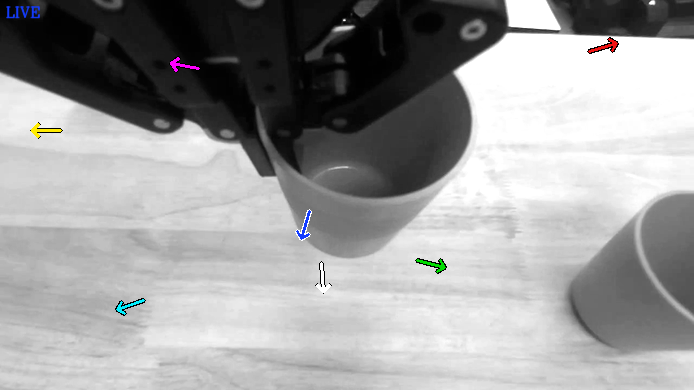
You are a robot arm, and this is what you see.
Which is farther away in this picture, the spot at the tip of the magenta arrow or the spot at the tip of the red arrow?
the spot at the tip of the red arrow
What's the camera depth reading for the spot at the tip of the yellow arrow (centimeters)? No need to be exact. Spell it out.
thirty-two centimetres
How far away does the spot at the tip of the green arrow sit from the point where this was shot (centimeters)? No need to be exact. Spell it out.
twenty-seven centimetres
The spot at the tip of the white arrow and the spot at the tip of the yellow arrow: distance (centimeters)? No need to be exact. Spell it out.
twenty-seven centimetres
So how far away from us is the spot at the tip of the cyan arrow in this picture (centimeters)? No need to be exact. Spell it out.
twenty-five centimetres
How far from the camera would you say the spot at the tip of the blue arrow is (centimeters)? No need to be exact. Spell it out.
twenty-eight centimetres
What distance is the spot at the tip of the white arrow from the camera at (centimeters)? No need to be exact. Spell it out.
twenty-six centimetres
